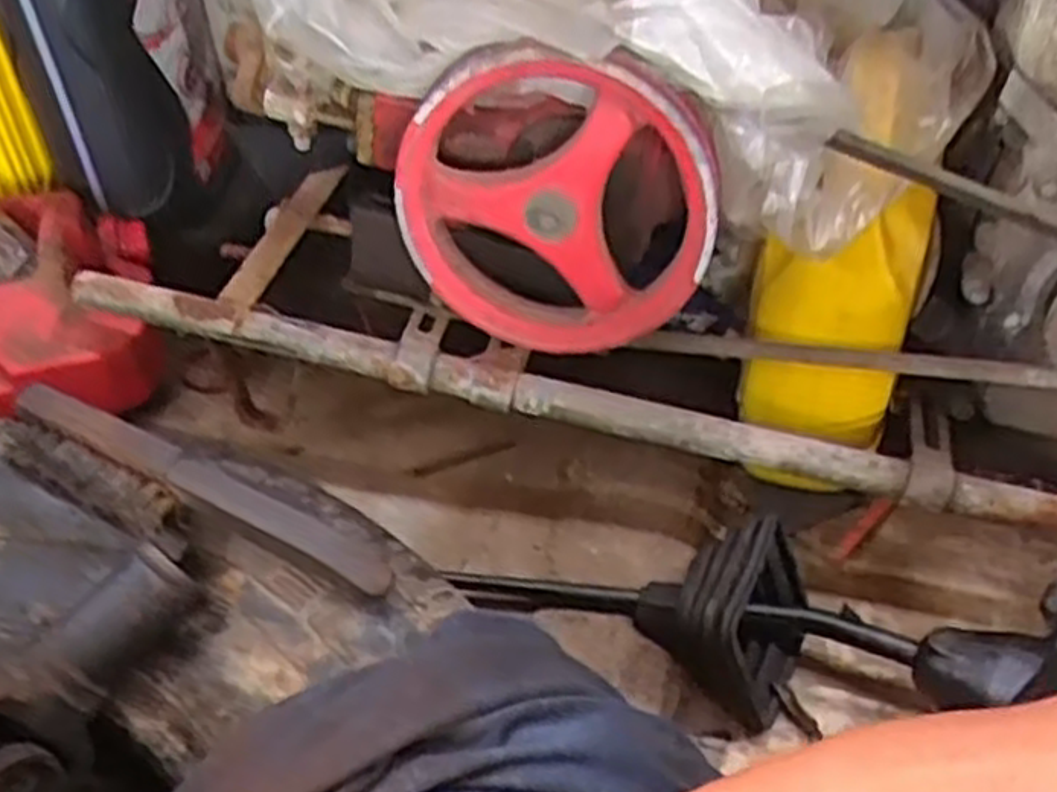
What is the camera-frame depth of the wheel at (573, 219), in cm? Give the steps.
Opposite edges: (393, 199), (719, 199)
Physical span across the line of sight ≈ 18.7 cm
Apparent span = 719 − 393 = 326 px
Focal length ≈ 1040 px
Distance from the camera = focal length × physical span ÷ apparent span = 1040 × 18.7 ÷ 326 = 59.7 cm
